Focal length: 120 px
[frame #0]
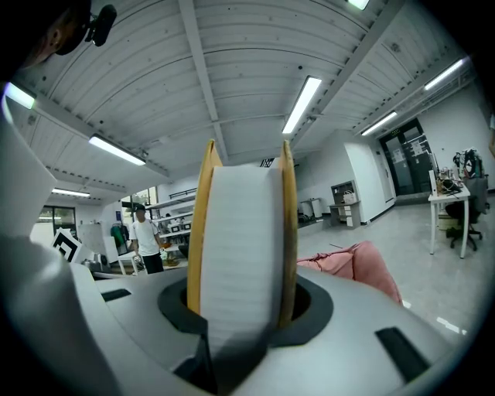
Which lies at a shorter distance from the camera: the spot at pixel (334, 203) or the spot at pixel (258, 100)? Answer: Closer: the spot at pixel (258, 100)
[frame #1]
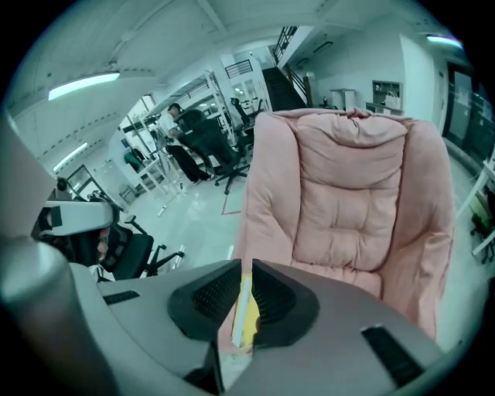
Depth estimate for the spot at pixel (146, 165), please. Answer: About 12.7 feet.
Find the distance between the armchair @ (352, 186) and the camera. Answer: Somewhere near 0.9 feet.
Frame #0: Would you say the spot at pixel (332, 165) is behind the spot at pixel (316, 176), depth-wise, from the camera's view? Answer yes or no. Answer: no
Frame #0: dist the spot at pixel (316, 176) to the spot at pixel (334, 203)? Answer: Around 3.8 feet, point to point.
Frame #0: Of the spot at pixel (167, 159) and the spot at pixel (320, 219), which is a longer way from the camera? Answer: My answer is the spot at pixel (320, 219).
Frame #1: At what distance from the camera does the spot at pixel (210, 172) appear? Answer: About 4.8 feet from the camera.
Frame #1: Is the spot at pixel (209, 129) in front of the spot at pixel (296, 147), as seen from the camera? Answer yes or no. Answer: no
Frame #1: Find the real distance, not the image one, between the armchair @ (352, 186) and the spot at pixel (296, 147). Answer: roughly 0.7 feet
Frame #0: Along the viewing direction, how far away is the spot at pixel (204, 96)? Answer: It's roughly 3.8 feet from the lens.
